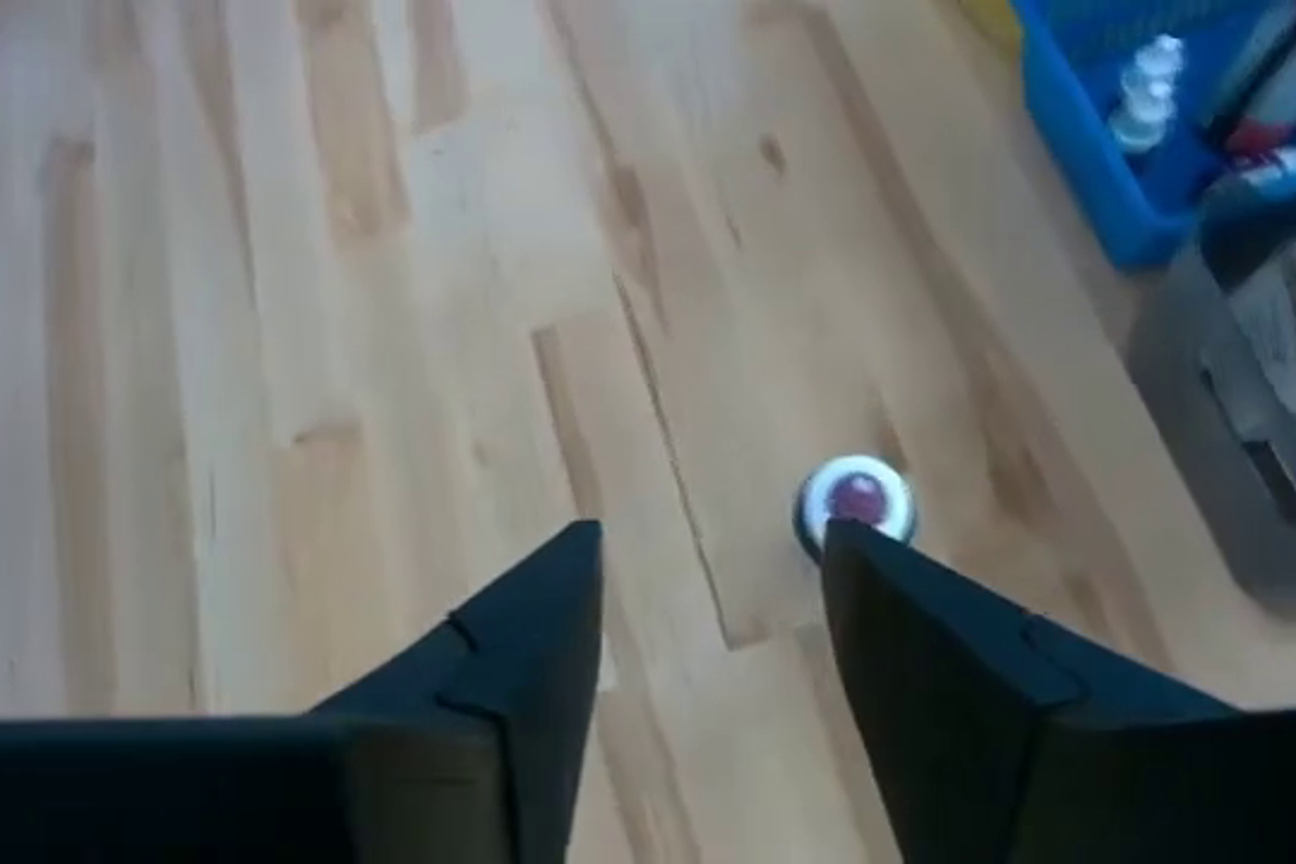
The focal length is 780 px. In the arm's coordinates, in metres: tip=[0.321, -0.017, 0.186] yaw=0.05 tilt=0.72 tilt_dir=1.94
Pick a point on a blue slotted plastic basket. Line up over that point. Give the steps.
Blue slotted plastic basket: at (1095, 44)
Spot straight below the gripper: (820, 637)
Error right in the picture ~ 0.125 m
Error up in the picture ~ 0.231 m
Picture right, in the arm's axes = (cos(yaw), sin(yaw)) = (cos(0.05), sin(0.05)) = (0.999, 0.050)
Picture up, in the arm's axes = (-sin(yaw), cos(yaw)) = (-0.050, 0.999)
Move = error right * picture right + error up * picture up = 0.125 * (0.999, 0.050) + 0.231 * (-0.050, 0.999) = (0.113, 0.237) m
New position = tip + move = (0.321, -0.017) + (0.113, 0.237) = (0.434, 0.220) m
Length of the move = sqrt(0.113**2 + 0.237**2) = 0.263 m
Already lined up (within 0.02 m)? 0.263 >= 0.02, so no
